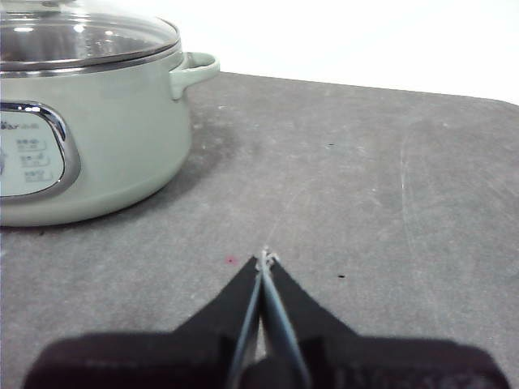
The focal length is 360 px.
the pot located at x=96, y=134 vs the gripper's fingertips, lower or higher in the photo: higher
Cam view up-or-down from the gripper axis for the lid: up
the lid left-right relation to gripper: left
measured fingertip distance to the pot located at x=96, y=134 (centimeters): 20.0
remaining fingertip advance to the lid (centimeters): 32.5
